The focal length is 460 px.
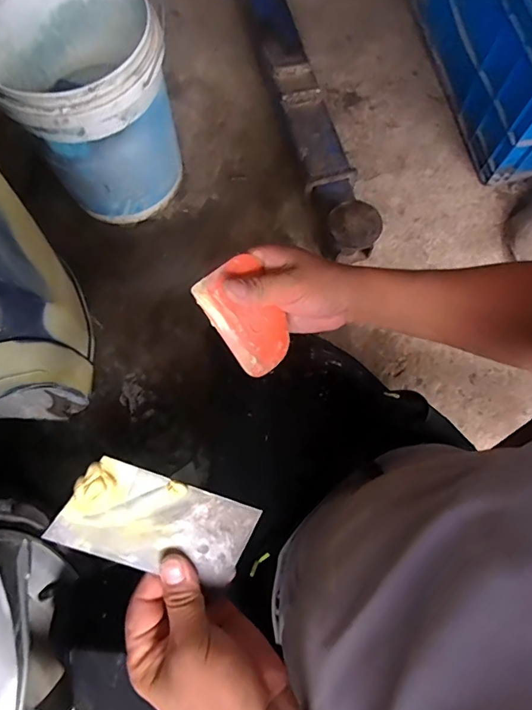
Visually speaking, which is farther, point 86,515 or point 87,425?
point 87,425

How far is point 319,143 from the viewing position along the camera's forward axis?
3.164 ft

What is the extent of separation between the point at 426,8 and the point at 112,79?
0.813 metres

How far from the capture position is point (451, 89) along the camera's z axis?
1.057m

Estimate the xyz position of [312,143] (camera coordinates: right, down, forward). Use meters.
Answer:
(0.097, -0.444, 0.969)

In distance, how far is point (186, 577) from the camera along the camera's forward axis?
306 mm

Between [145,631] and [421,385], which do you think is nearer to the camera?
[145,631]

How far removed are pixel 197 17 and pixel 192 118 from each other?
0.323 m

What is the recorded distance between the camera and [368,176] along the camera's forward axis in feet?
3.435

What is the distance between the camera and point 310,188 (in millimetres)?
950

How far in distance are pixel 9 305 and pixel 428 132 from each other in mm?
1015

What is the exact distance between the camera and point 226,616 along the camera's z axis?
324 millimetres

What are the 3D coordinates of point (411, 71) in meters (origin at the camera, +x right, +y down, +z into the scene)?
(0.347, -0.678, 1.108)

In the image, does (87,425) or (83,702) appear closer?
(83,702)

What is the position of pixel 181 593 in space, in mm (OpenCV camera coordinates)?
(-56, 158, 302)

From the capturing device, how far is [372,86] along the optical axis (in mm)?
1091

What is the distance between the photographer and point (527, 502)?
234 mm

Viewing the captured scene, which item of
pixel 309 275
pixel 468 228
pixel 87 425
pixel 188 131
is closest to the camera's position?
pixel 309 275

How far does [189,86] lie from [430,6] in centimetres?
58.6

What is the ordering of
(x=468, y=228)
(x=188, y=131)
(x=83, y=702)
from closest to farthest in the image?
1. (x=83, y=702)
2. (x=468, y=228)
3. (x=188, y=131)

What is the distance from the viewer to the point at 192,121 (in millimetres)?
1104

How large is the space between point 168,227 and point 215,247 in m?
0.113

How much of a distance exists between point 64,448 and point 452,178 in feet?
3.245
